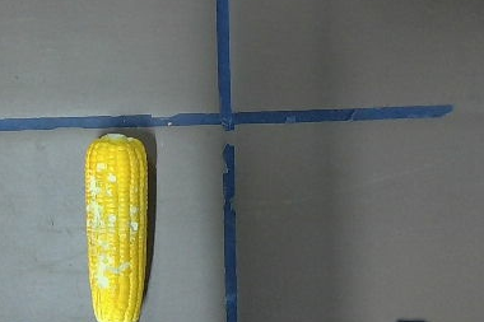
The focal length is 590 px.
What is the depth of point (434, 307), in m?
0.50
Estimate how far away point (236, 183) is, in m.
0.50
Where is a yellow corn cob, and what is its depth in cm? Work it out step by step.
Location: (115, 158)
Edges: (88, 245), (145, 245)
Apparent size = 145 - 88 = 57 px
Real size ≈ 4.5 cm
Distance = focal length * real size / apparent size = 590 * 4.5 / 57 = 46.6 cm
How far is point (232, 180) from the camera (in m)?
0.50
